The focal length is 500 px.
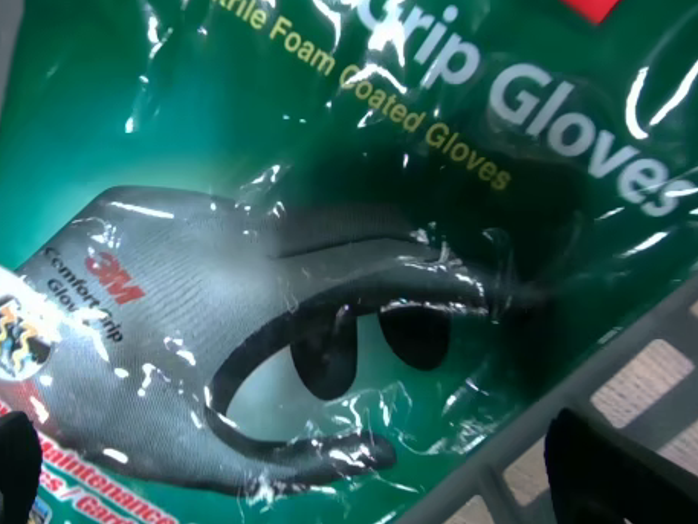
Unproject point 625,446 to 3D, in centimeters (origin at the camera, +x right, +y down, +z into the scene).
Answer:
(4.3, 2.9, 8.3)

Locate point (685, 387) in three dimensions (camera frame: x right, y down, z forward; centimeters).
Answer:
(8.3, 3.1, 13.3)

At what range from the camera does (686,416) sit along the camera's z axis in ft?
0.42

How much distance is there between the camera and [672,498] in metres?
0.07

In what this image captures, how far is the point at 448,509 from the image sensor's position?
0.542 ft

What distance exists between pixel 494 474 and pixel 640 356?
0.06 metres

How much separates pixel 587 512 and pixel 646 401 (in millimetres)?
63

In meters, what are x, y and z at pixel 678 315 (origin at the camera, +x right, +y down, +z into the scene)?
(0.087, 0.014, 0.141)

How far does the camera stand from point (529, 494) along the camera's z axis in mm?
150

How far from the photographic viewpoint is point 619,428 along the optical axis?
0.459 feet

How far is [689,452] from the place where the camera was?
126 mm

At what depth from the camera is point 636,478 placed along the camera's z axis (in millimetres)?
75

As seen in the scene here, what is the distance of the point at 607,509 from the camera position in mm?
82

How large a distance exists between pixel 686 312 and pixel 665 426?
31mm

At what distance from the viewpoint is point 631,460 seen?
0.08 metres
